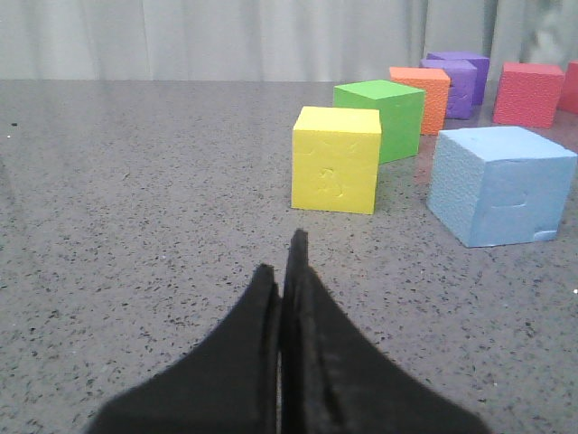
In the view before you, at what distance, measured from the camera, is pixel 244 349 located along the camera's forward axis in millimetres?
76

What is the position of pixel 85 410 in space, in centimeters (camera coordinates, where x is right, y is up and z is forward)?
(-8.1, -8.4, 17.6)

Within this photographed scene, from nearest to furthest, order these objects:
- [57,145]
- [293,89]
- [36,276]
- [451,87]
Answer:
[36,276], [57,145], [451,87], [293,89]

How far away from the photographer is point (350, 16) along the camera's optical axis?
0.696m

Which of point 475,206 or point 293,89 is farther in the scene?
point 293,89

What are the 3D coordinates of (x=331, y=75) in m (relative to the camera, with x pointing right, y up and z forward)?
(0.070, 0.201, 0.735)

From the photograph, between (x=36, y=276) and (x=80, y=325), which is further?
(x=36, y=276)

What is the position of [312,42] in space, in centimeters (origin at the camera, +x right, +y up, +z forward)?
(3.7, 24.7, 71.4)

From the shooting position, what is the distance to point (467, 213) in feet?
0.916

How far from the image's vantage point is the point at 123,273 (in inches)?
10.11

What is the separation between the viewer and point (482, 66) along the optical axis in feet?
1.883

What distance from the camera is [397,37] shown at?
70.9cm

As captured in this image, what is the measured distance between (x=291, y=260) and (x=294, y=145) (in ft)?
0.617

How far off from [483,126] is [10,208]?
1.562 ft

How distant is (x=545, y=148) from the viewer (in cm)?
27.4

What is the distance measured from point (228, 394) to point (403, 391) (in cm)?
2.6

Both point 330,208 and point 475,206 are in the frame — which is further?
point 330,208

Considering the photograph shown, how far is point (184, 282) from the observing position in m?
0.249

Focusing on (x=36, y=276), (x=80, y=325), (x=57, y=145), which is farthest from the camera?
(x=57, y=145)

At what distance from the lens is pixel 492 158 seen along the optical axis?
0.260 metres

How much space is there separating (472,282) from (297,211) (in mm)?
129

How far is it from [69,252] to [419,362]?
0.213m

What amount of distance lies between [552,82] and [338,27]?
334 mm
